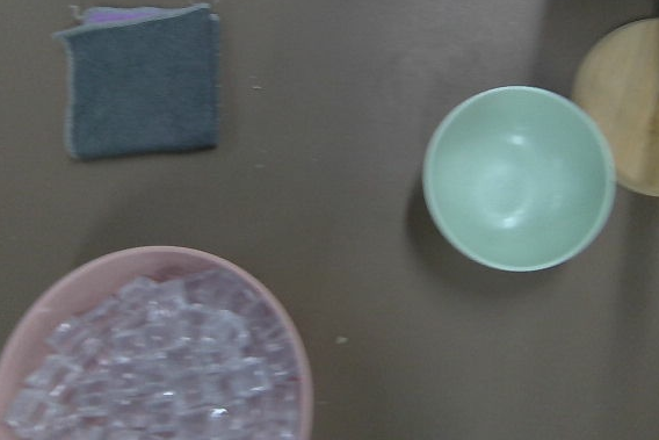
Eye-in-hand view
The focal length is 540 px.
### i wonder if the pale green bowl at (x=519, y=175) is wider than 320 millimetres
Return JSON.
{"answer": false}

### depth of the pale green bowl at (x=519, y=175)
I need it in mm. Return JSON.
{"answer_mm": 433}

